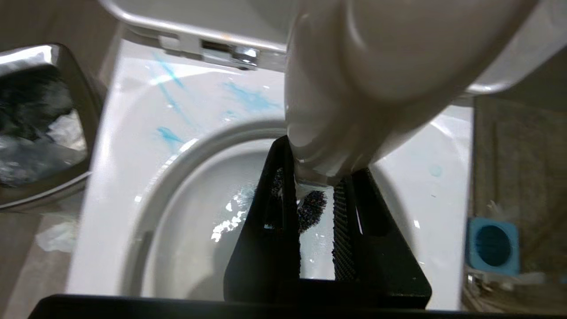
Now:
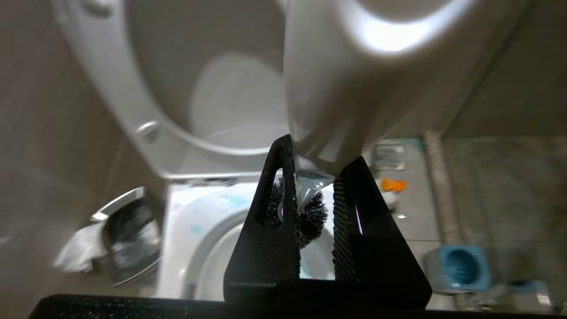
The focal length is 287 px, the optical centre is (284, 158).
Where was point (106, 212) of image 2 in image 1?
out of view
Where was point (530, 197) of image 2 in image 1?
[545, 177]
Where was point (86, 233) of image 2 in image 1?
out of view
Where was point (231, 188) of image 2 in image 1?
[246, 74]
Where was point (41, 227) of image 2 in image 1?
out of view
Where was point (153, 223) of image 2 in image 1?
[75, 116]
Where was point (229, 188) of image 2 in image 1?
[242, 74]
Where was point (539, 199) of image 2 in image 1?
[552, 181]
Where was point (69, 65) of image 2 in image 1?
out of view
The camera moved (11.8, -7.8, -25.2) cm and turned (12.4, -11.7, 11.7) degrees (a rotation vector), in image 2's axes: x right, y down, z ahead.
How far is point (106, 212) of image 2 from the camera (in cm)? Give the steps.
Same point in image 1: out of view, so can't triangulate
Estimated depth ≈ 71.7 cm
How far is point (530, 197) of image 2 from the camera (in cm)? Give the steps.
Same point in image 1: (545, 177)
Lens distortion: small
Corrected for the turn = (545, 177) rotated by (-12.4, 11.7, -11.7) degrees = (691, 177)
Disparity in x = 691 - 530 = 161 px
Pixels from centre = 691 - 284 = 407 px
Depth = (focal length * move right - pixels from centre * move ahead) / disparity = (287 * 11.8 - 407 * (-25.2)) / 161 = (3386.6 - (-10256.4)) / 161 = 13643 / 161 = 84.7 cm
